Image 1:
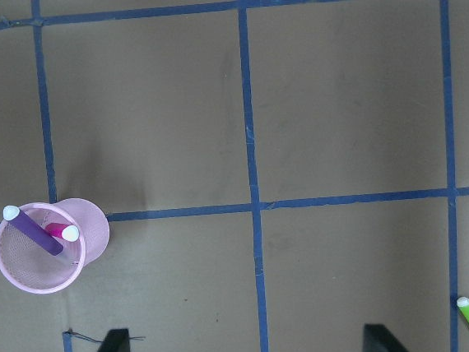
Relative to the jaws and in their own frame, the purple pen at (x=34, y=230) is 19 centimeters to the left, 0 centimeters up and 22 centimeters forward.
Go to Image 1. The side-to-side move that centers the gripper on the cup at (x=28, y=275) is 21 centimeters to the left.
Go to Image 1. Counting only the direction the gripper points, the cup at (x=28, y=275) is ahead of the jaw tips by 23 centimeters.
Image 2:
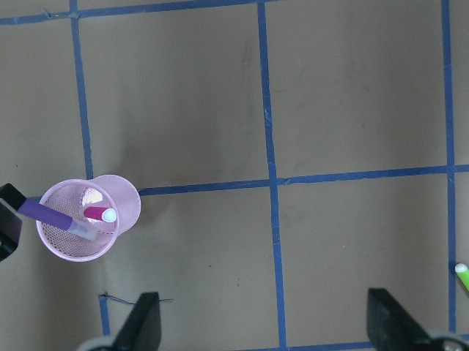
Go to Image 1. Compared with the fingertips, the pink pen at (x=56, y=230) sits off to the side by 18 centimeters to the left.
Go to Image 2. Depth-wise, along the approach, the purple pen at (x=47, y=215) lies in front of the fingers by 17 centimeters.
